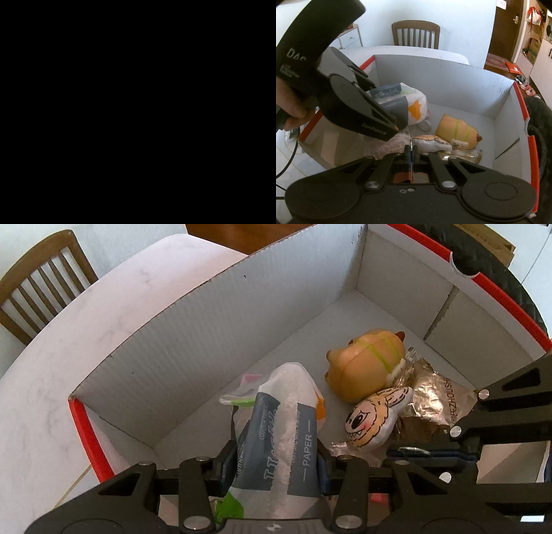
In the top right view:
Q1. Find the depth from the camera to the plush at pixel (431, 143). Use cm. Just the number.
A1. 17

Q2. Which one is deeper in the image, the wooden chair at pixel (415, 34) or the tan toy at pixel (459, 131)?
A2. wooden chair

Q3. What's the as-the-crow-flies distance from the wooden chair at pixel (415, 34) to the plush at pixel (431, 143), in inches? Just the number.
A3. 45

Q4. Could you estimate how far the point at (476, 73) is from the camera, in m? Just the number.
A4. 0.19

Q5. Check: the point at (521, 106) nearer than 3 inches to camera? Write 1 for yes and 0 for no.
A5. 0

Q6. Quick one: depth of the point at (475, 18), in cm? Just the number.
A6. 72

